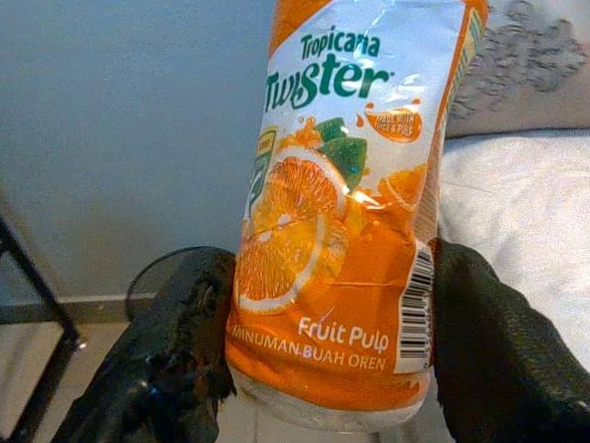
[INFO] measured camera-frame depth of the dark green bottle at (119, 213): Dark green bottle not found
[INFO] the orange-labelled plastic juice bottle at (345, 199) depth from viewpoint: 7.6 cm
